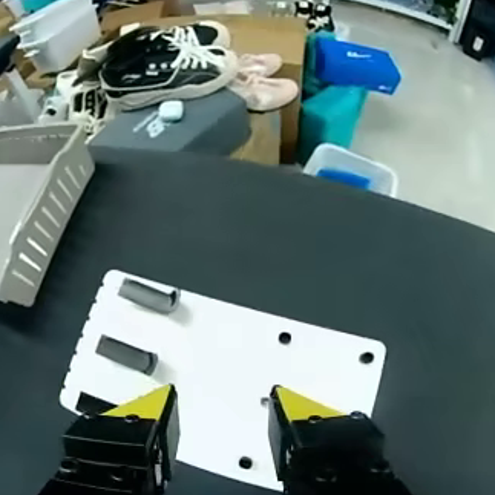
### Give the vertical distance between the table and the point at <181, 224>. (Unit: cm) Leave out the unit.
0.0

